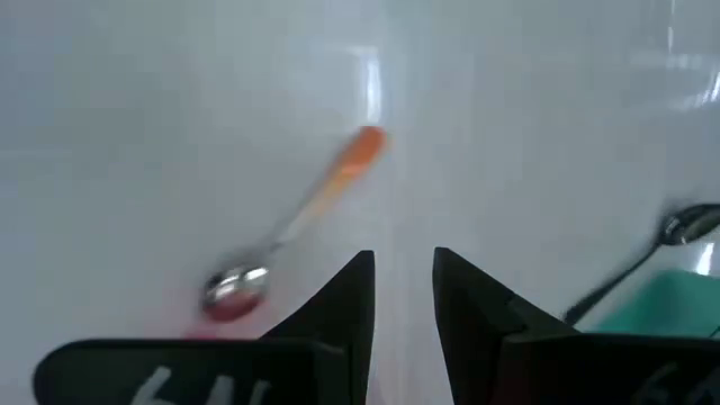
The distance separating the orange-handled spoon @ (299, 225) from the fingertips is 0.14 m.
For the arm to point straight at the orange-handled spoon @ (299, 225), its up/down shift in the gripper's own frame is 0.04 m down.
